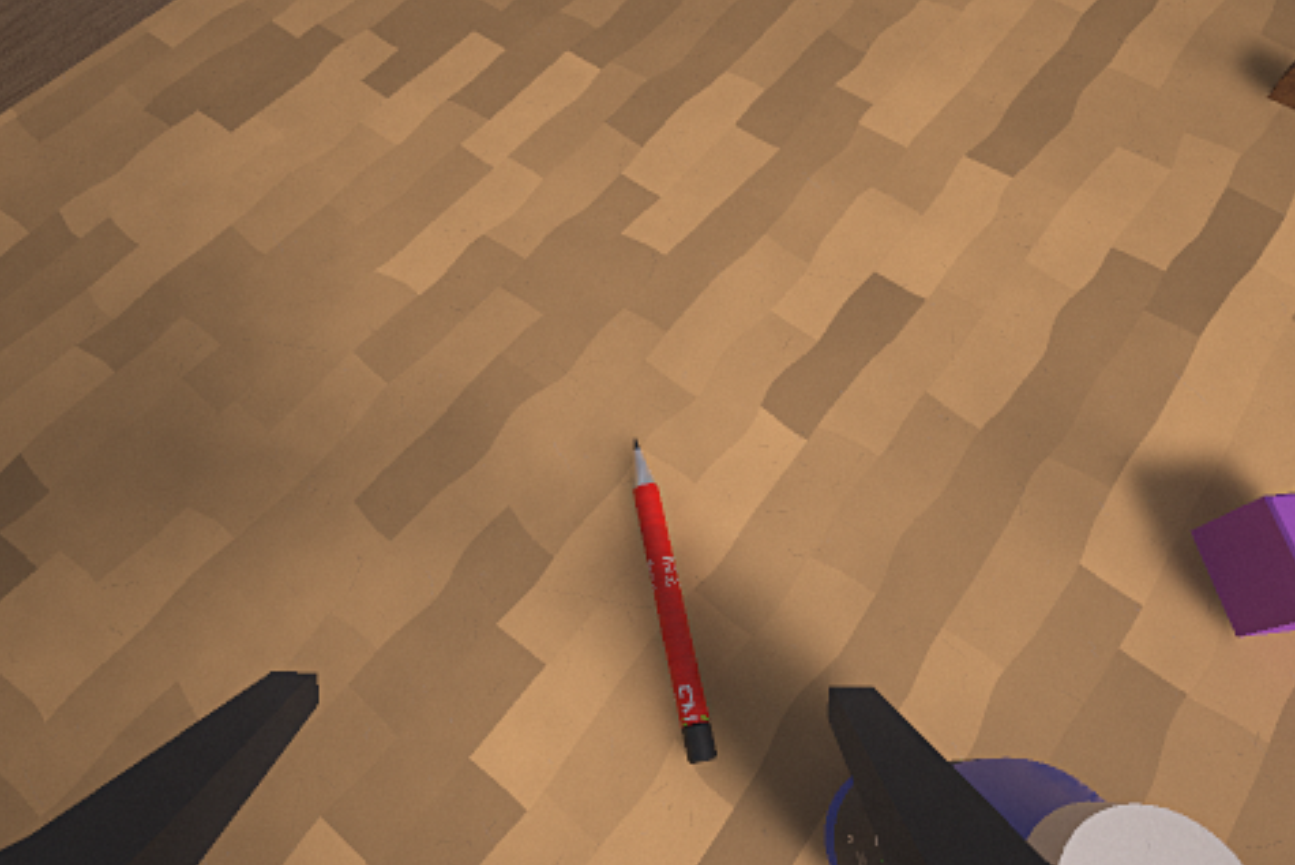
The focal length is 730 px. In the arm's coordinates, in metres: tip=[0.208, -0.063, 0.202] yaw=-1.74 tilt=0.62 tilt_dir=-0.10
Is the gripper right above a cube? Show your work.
Cube: pixel (1277, 563)
Spot straight below the gripper: (623, 736)
Error right in the picture ≈ 0.207 m
Error up in the picture ≈ 0.056 m
Picture right, in the arm's axes = (cos(yaw), sin(yaw)) = (cos(-1.74), sin(-1.74)) = (-0.168, -0.986)
Picture up, in the arm's axes = (-sin(yaw), cos(yaw)) = (0.986, -0.168)
Move = error right * picture right + error up * picture up = 0.207 * (-0.168, -0.986) + 0.056 * (0.986, -0.168) = (0.020, -0.214) m
Goal = tip + move = (0.208, -0.063) + (0.020, -0.214) = (0.228, -0.277) m
Distance to move = sqrt(0.020^2 + (-0.214)^2) = 0.215 m
Lined up (within 0.02 m)? 0.215 >= 0.02, so no
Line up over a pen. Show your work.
Pen: pixel (672, 615)
Spot straight below the gripper: (623, 736)
Error right in the picture ≈ 0.016 m
Error up in the picture ≈ 0.039 m
Picture right, in the arm's axes = (cos(yaw), sin(yaw)) = (cos(-1.74), sin(-1.74)) = (-0.168, -0.986)
Picture up, in the arm's axes = (-sin(yaw), cos(yaw)) = (0.986, -0.168)
Move = error right * picture right + error up * picture up = 0.016 * (-0.168, -0.986) + 0.039 * (0.986, -0.168) = (0.036, -0.022) m
Goal = tip + move = (0.208, -0.063) + (0.036, -0.022) = (0.244, -0.085) m
Distance to move = sqrt(0.036^2 + (-0.022)^2) = 0.042 m
Lined up before moving (within 0.02 m)? 0.042 >= 0.02, so no
